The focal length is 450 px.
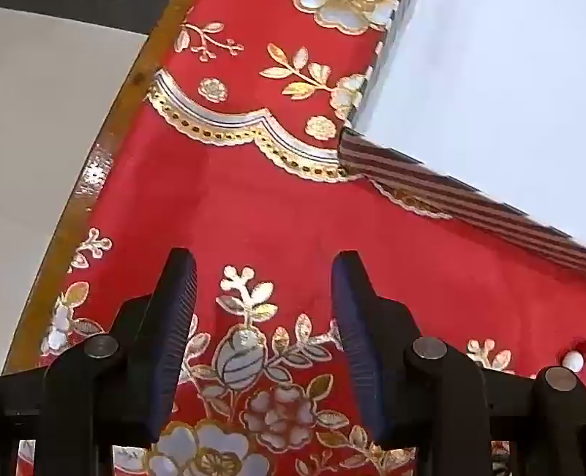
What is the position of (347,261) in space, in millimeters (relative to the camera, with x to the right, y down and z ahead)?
(14, 6, 115)

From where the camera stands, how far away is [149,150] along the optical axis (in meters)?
0.177

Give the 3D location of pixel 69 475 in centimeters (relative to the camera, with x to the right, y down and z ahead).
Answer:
(-3.1, 3.7, 5.4)

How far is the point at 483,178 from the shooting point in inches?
7.09

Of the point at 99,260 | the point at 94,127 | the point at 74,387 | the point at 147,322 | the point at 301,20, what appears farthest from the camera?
the point at 94,127

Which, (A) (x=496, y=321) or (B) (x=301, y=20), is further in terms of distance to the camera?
(B) (x=301, y=20)

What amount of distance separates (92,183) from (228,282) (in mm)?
72

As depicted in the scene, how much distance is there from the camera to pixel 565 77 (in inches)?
7.40

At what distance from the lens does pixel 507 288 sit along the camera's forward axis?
17.4 centimetres

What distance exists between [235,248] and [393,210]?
6.6 cm

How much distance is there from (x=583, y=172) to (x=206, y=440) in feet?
0.660

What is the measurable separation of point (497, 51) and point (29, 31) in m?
1.427

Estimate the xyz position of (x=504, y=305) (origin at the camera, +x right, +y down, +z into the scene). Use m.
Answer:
(0.088, 0.031, 0.173)

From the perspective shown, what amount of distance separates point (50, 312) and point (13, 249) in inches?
41.39

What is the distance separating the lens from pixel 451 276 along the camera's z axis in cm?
17.6

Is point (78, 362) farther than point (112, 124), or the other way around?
point (112, 124)

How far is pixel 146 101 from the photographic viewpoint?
177 millimetres

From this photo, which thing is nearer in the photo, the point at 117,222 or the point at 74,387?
the point at 74,387

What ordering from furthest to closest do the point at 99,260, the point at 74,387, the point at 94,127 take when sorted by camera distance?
the point at 94,127 → the point at 99,260 → the point at 74,387

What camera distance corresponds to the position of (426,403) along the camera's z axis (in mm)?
75

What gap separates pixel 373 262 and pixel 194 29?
5.02 inches

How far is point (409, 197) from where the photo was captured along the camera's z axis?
0.180 meters

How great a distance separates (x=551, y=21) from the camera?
19.4 centimetres
